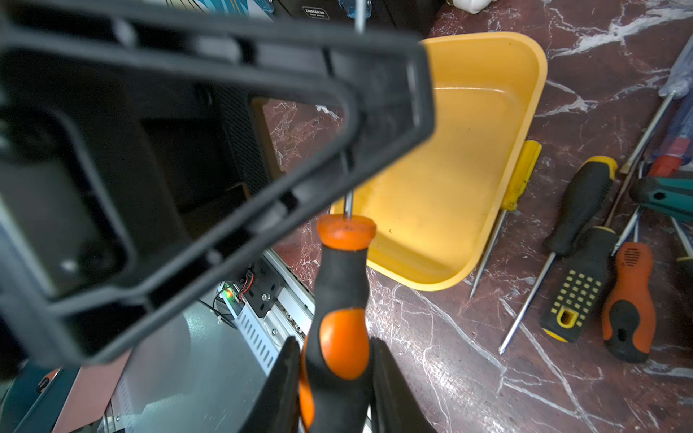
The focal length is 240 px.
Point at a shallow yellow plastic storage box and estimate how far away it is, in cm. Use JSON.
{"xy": [450, 168], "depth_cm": 29.1}
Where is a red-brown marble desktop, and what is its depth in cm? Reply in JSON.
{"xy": [450, 356], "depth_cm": 25.3}
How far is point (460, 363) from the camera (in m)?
0.248
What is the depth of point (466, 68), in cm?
28.2
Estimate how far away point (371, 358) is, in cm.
8.3
